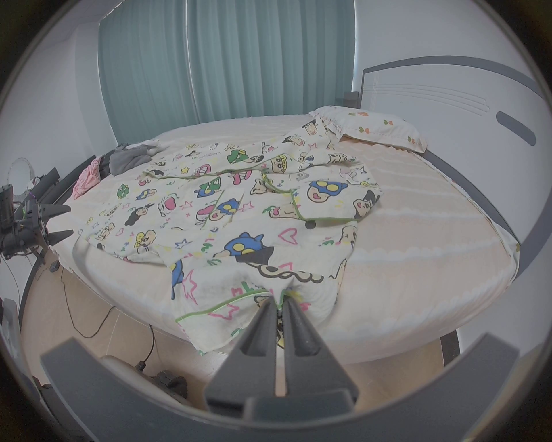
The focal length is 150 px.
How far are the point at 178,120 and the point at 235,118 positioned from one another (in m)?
0.722

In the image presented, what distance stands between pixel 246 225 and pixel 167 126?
209.6cm

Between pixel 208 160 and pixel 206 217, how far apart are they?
19.8cm

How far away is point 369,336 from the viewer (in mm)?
103

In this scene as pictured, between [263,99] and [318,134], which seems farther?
[263,99]

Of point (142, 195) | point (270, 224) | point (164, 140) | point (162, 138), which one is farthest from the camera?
point (162, 138)

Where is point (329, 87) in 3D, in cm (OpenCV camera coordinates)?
(54.7, -137.0, 115.5)

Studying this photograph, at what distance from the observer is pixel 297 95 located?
3.972ft

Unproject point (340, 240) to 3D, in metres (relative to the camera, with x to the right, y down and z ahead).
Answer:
(0.070, 0.020, 0.154)

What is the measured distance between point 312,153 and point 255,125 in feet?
1.990

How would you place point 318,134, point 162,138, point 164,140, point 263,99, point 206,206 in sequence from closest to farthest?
point 206,206
point 318,134
point 164,140
point 162,138
point 263,99

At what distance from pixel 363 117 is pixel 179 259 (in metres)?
0.682

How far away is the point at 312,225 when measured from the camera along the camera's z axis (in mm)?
178

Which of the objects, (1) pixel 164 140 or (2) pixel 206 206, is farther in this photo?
(1) pixel 164 140

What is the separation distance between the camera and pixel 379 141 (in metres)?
0.454

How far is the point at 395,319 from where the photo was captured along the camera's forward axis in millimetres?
105

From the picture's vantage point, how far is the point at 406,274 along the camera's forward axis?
0.426ft

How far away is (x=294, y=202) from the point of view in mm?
187

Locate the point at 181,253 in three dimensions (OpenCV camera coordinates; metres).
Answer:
(-0.098, 0.034, 0.137)

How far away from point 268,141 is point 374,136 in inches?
15.85

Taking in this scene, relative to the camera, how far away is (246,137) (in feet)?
1.742

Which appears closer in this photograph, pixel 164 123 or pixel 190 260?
pixel 190 260

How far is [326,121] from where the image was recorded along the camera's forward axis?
0.671m
